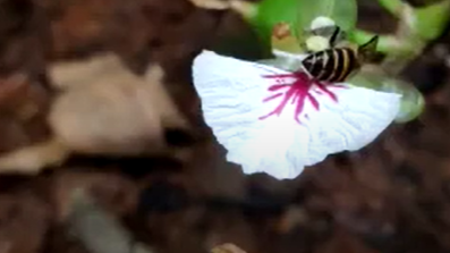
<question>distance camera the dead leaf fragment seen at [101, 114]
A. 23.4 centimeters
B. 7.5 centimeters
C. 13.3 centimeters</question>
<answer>A</answer>
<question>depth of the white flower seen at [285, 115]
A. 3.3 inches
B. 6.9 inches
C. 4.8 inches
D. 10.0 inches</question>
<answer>B</answer>
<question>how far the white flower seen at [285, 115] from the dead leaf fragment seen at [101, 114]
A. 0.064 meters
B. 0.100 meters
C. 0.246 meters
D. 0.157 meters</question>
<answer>A</answer>
